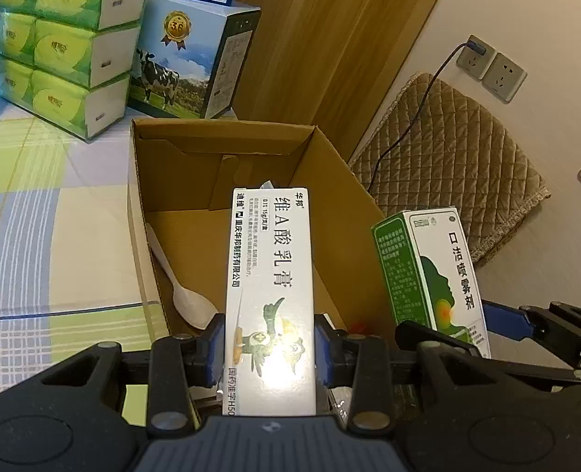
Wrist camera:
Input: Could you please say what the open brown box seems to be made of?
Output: Cardboard
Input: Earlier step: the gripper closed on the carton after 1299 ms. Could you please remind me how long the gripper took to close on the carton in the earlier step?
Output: The gripper took 1299 ms to close on the carton.
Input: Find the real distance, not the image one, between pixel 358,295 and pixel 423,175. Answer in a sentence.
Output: The distance of pixel 358,295 from pixel 423,175 is about 481 mm.
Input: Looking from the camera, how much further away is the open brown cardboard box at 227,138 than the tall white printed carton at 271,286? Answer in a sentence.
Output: The open brown cardboard box at 227,138 sits deeper in the scene than the tall white printed carton at 271,286, by 199 mm.
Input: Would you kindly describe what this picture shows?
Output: A black gripper holds a white carton with Chinese printing over an open brown box on a checked cloth, with other printed cartons nearby.
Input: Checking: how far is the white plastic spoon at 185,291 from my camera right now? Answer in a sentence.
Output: The depth of the white plastic spoon at 185,291 is 330 mm.
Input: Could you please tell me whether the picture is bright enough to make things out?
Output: Yes, the scene is lit well enough to make out the main objects clearly.
